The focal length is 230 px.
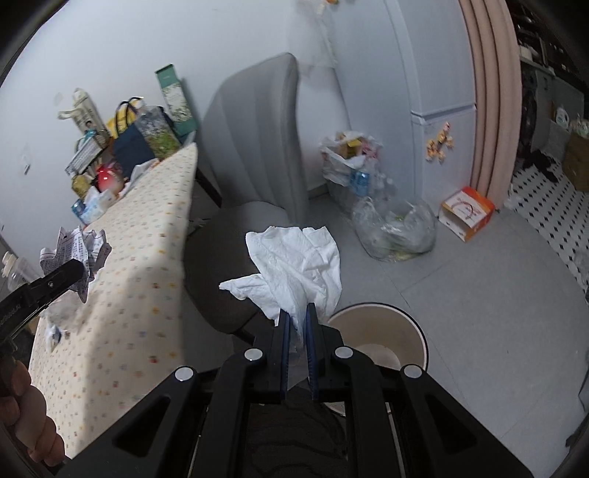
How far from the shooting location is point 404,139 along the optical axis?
765 millimetres

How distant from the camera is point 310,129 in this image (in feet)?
3.545

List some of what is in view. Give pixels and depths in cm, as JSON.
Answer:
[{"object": "grey chair", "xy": [254, 154], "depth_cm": 66.3}, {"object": "orange box", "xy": [468, 213], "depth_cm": 83.8}, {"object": "round white bin", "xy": [379, 331], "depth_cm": 52.4}, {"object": "white tissue", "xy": [298, 257], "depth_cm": 15.7}]

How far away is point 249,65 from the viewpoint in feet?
2.500

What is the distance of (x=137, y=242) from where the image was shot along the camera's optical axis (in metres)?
0.287

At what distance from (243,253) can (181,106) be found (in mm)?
734

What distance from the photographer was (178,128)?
2.628ft

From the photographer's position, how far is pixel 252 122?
1.939ft

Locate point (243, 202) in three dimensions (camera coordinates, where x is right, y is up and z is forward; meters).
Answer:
(-0.189, 0.187, 0.818)

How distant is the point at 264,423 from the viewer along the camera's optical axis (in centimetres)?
24.0

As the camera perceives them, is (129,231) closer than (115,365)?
No

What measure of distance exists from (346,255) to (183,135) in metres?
0.955

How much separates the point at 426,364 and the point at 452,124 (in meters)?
0.897

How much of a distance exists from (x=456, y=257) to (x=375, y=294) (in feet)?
1.439

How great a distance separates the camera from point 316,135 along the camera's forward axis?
1110mm

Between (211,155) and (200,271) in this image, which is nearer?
(200,271)

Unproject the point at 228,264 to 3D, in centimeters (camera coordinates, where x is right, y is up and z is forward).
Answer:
(-19.1, -3.5, 63.7)

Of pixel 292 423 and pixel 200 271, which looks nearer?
pixel 292 423
